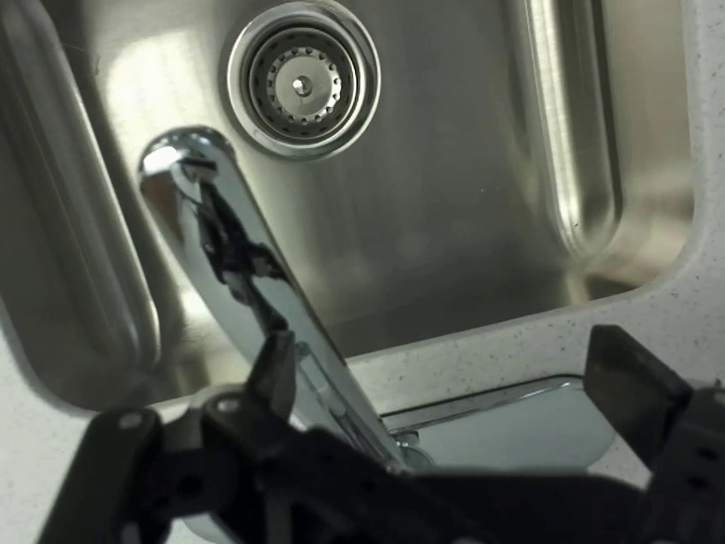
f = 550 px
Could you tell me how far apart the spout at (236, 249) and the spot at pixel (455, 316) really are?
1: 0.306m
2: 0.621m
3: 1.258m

1

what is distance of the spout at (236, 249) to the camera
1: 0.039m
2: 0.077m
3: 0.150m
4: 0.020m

3

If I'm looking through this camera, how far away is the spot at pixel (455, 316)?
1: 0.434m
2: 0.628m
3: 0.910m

1

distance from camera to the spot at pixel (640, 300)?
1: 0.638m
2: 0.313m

2

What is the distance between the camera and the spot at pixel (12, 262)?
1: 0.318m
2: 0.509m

1

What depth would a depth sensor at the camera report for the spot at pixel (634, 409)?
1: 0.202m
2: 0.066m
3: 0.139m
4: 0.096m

3

